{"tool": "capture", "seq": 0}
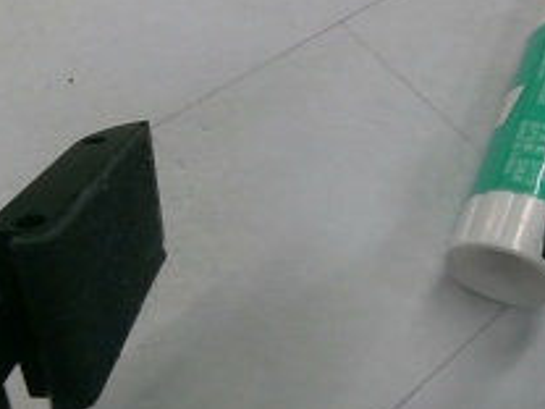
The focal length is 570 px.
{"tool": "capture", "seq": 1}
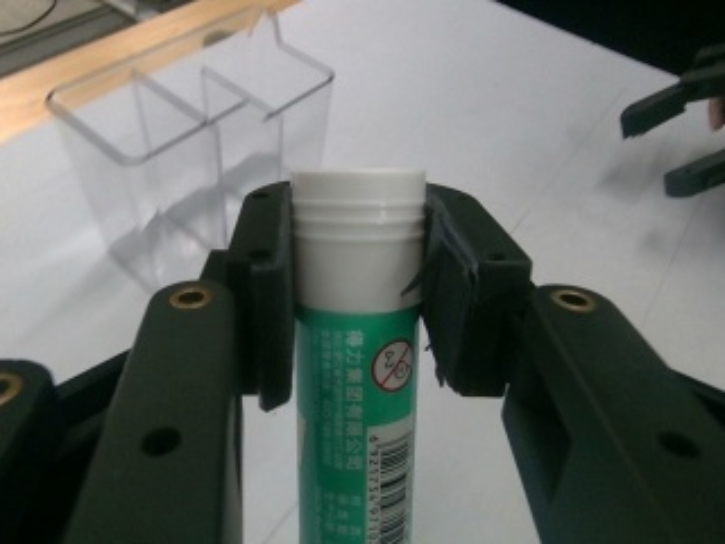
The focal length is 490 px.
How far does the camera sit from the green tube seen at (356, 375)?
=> 82 mm.
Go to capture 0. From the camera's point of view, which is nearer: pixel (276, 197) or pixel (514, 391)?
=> Pixel (514, 391).
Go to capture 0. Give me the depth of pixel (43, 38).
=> 168 mm.
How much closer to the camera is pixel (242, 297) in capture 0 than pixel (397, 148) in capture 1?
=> 237 mm.
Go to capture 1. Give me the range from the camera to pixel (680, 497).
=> 47 mm.
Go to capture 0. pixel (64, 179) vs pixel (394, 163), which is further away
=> Pixel (394, 163).
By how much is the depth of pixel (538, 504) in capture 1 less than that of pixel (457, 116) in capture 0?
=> 82 mm.
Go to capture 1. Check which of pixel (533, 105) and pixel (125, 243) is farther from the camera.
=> Pixel (533, 105).
